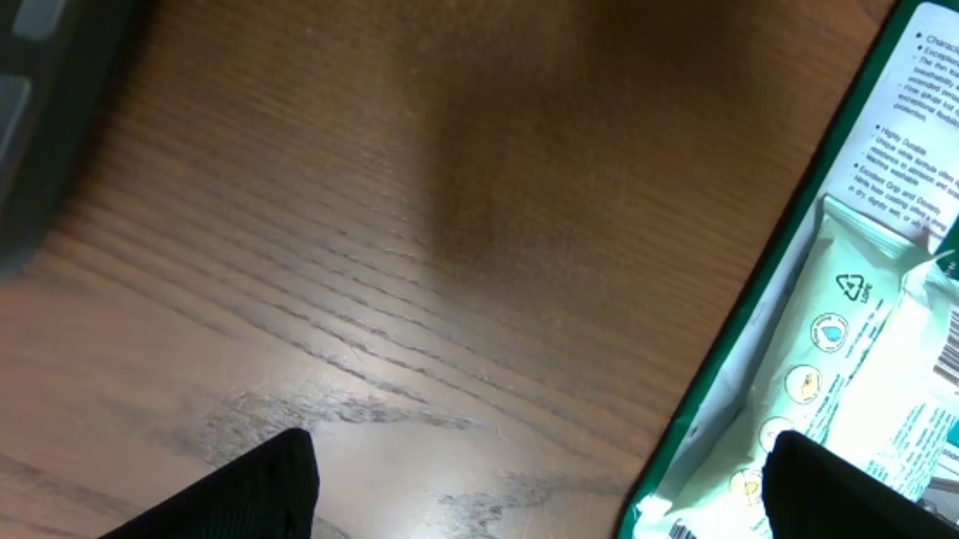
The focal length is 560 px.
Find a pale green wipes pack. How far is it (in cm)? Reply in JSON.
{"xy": [890, 339], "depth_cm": 18.4}
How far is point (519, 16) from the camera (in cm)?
18.9
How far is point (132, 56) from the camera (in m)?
0.177
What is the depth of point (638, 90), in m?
0.196
